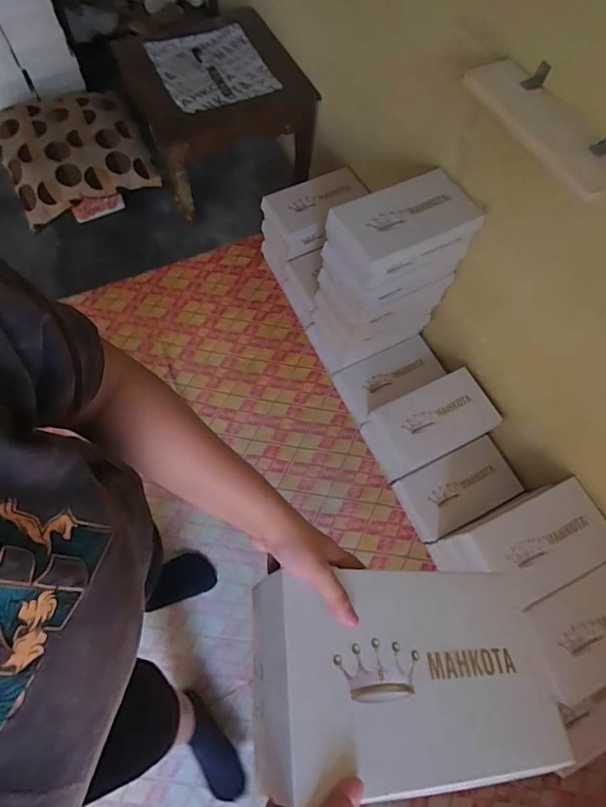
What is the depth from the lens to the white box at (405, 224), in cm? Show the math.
Edges: (339, 250), (471, 199)
Real size across the view ≈ 30.8 cm
Apparent size = √((471 − 339)² + (250 − 199)²) = 142 px
Focal length ≈ 470 px
Depth = focal length × real size ÷ apparent size = 470 × 30.8 ÷ 142 = 101.9 cm
